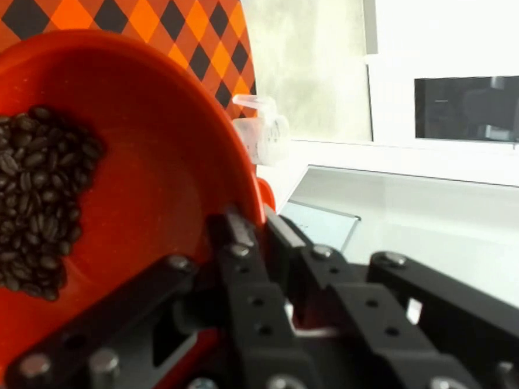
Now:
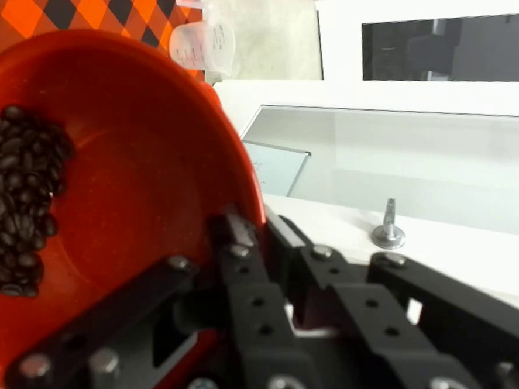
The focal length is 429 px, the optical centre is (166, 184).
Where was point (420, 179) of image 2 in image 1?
[482, 255]
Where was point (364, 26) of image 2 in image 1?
[417, 81]
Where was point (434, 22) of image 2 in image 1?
[492, 79]
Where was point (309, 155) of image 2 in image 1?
[359, 220]
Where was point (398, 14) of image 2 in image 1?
[452, 70]
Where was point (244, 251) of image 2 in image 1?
on the gripper
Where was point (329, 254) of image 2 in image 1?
on the gripper
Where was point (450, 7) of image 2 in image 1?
[510, 64]
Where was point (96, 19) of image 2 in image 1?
hidden
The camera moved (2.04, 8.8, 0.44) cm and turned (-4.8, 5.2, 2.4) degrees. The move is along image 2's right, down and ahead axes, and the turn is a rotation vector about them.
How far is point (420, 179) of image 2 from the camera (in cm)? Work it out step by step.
Match in image 1: (482, 255)
Lens distortion: small
With the camera's turn undone = (482, 255) rotated by (4.8, -5.2, -2.4) degrees = (425, 204)
Disparity in y = 204 - 179 = 25 px
Pixels from centre = 204 - 184 = 20 px
Depth = (focal length × move down - pixels from centre × move ahead) / disparity = (429 × 8.8 - 20 × 0.44) / 25 = (3775.2 - 8.8) / 25 = 3766.4 / 25 = 150.7 cm
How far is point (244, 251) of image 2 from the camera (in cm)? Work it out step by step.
Match in image 1: it moves with the camera, so can't triangulate
Depth by eye ≈ 12.7 cm
